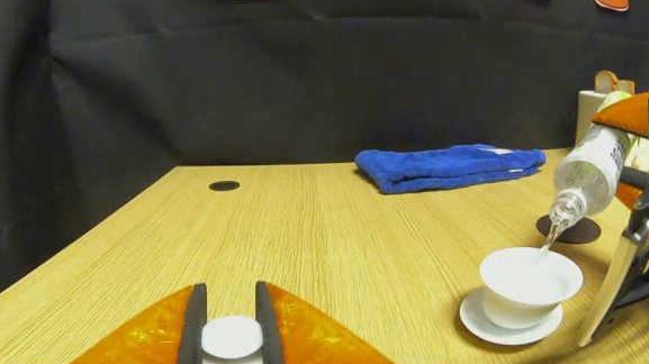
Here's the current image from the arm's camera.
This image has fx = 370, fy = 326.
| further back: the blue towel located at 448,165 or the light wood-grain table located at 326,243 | the blue towel |
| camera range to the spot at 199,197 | 56.5 centimeters |
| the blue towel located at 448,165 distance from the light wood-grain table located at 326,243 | 30.2 centimeters |
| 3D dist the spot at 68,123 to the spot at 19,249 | 31.1 centimeters |
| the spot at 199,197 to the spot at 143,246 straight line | 19.8 centimeters |
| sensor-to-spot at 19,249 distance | 43.2 centimeters |
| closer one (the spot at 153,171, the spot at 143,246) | the spot at 143,246 |
